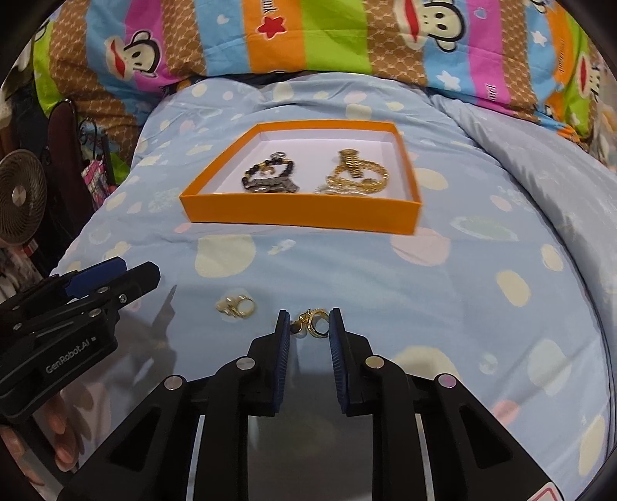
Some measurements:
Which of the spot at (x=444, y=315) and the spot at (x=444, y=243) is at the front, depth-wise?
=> The spot at (x=444, y=315)
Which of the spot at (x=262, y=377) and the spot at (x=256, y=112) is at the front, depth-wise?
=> The spot at (x=262, y=377)
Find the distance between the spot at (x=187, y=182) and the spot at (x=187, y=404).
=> 288 mm
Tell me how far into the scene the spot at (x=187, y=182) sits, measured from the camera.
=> 275 mm
